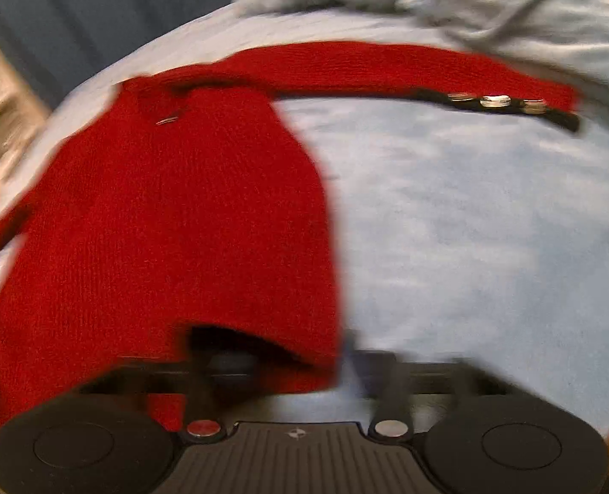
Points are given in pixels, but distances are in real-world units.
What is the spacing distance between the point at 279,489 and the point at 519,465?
1.73 inches

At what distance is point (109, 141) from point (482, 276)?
0.432 metres

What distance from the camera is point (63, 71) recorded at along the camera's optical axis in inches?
35.41

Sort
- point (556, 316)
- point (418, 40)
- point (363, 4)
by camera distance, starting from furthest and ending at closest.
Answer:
point (363, 4) → point (418, 40) → point (556, 316)

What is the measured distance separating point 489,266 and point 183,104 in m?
0.378

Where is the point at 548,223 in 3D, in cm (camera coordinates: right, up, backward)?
(15.4, 1.7, -15.8)

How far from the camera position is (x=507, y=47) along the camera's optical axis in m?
0.241

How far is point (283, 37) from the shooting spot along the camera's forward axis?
19.07 inches

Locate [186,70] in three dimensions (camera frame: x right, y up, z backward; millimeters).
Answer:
(-161, 248, -375)

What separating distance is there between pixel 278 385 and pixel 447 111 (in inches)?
9.89

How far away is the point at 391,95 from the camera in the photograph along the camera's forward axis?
10.60 inches

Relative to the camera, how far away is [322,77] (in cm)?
29.8

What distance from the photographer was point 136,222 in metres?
0.227

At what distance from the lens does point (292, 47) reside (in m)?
0.329

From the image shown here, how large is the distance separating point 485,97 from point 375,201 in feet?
0.512

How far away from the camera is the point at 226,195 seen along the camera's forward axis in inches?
8.68

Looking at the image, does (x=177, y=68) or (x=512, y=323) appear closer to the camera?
(x=512, y=323)

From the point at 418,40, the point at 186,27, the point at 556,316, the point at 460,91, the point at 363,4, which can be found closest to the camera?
the point at 556,316

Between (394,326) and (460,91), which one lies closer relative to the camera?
(394,326)

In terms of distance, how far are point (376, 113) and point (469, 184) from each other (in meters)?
0.114

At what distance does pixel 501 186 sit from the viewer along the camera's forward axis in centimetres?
18.4

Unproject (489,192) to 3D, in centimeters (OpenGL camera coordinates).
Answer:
(12.2, 3.7, -18.4)

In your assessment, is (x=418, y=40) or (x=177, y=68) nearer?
(x=418, y=40)
